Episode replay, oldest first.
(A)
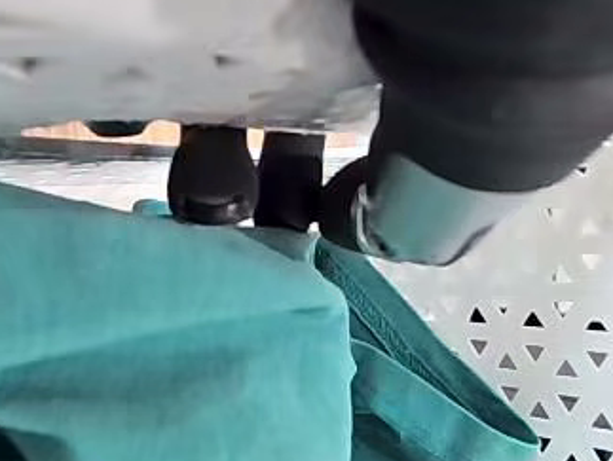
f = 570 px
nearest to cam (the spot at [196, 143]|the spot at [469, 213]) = The spot at [469, 213].
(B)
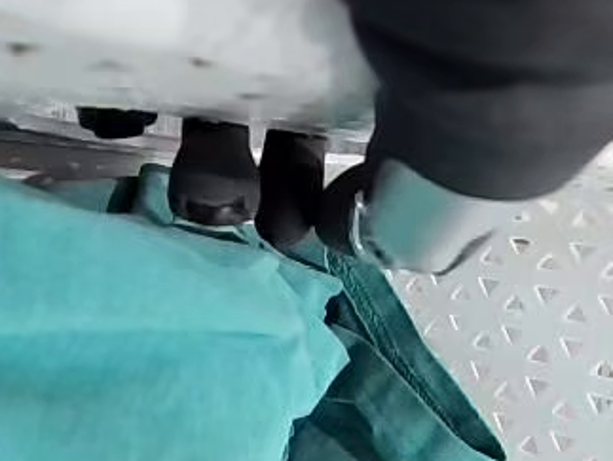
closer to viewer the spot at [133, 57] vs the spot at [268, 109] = The spot at [133, 57].
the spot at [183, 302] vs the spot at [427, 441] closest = The spot at [183, 302].
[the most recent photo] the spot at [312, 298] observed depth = 6.4 in.
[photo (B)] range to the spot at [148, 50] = 2.6 in.
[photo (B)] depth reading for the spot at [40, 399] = 3.4 in.
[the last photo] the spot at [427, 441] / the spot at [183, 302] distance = 5.1 in.
